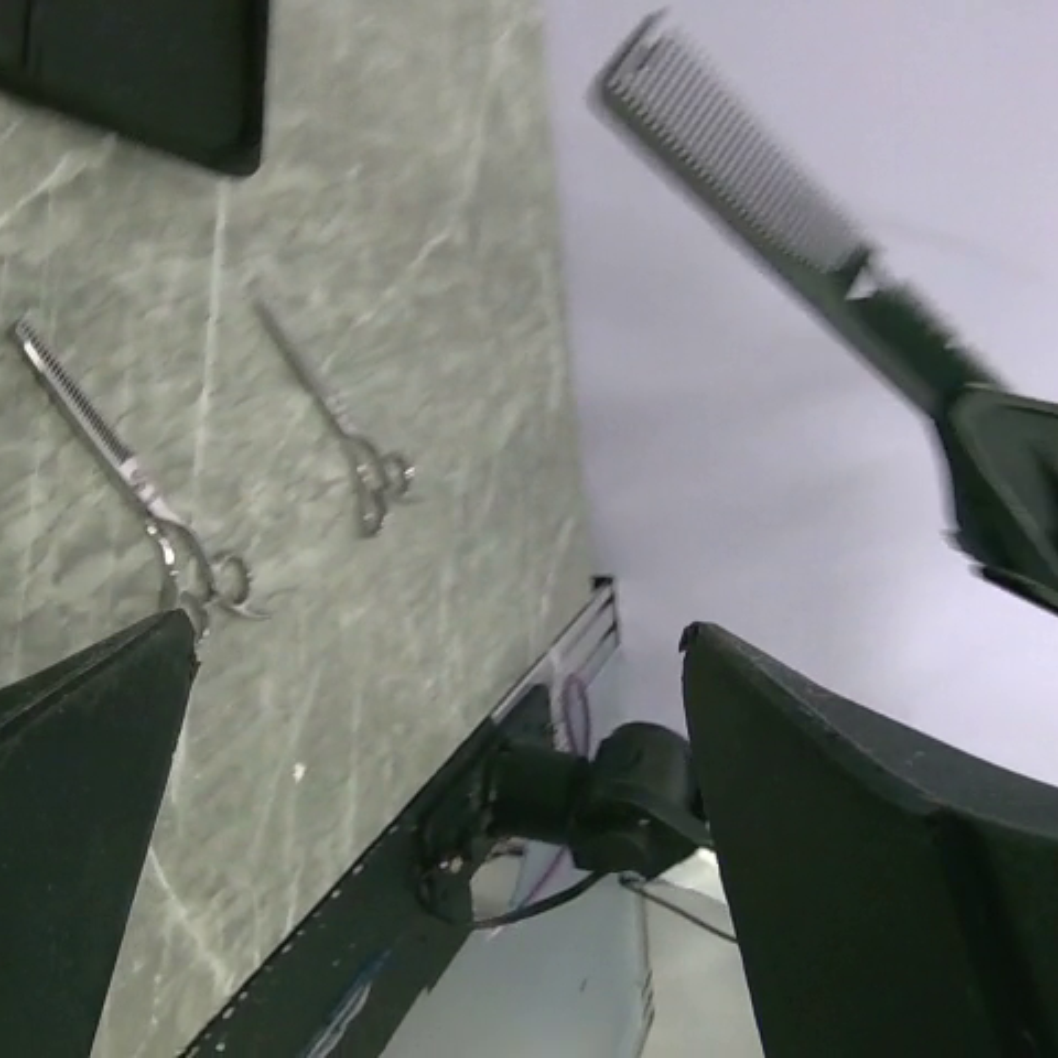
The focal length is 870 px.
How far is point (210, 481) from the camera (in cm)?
36.6
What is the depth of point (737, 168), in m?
0.241
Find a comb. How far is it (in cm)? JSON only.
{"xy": [664, 98], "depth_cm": 23.0}
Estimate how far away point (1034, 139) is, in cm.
58.6
